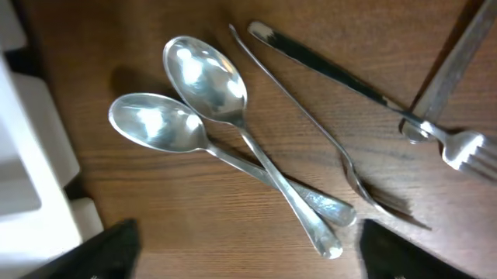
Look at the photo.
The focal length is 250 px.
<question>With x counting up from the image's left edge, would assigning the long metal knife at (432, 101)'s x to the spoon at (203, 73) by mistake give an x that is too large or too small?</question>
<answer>too large</answer>
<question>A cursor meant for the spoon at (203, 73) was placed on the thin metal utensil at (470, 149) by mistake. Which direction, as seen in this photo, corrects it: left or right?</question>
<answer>left</answer>
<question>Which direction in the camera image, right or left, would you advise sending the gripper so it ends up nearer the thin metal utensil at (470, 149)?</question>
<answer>right</answer>
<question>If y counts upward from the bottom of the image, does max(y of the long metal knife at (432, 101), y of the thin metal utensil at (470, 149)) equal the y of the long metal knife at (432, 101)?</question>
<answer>yes</answer>
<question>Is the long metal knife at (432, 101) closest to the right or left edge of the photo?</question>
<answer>right</answer>
